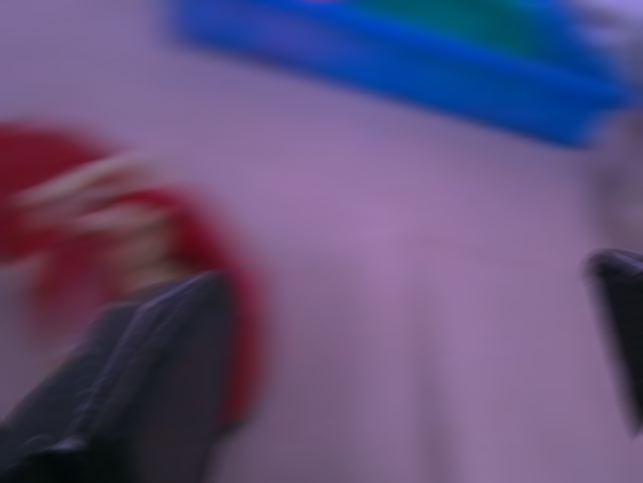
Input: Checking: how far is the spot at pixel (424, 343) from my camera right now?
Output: About 215 mm.
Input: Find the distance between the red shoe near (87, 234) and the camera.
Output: About 172 mm.
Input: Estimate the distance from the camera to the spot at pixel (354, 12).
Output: About 320 mm.
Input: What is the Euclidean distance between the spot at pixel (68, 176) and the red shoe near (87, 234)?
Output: About 26 mm.
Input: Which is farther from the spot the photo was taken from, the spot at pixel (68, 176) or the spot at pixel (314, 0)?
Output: The spot at pixel (314, 0).
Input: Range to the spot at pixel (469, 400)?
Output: About 197 mm.
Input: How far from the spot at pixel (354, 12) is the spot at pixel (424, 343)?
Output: About 208 mm.
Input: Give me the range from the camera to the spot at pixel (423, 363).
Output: About 207 mm.
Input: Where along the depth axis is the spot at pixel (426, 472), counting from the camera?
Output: About 174 mm.
